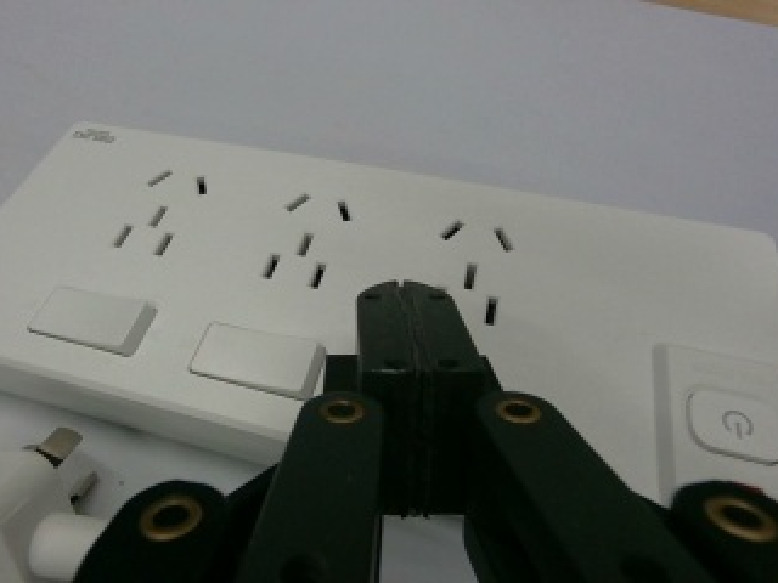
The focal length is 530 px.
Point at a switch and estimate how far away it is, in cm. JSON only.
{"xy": [249, 363], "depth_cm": 12.0}
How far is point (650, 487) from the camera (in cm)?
10.3
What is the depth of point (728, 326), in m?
0.123
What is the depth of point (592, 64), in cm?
22.5
